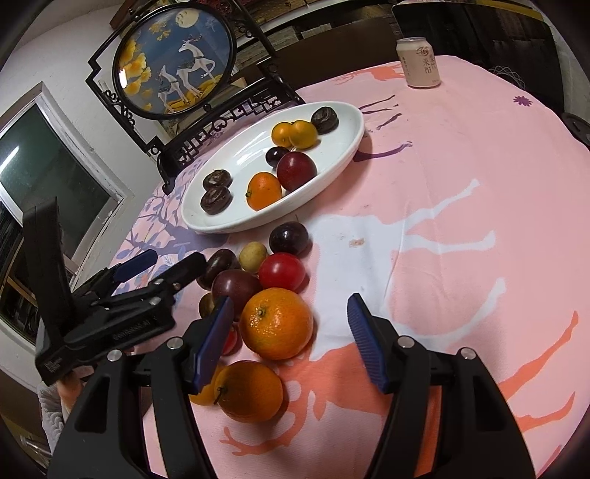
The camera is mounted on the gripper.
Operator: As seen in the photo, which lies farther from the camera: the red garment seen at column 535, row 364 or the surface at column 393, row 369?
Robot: Not in this picture
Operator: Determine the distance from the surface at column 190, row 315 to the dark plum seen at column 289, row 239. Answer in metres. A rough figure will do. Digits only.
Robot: 0.13
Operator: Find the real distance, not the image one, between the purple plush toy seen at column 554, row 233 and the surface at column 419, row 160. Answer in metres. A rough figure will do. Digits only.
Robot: No purple plush toy in this image
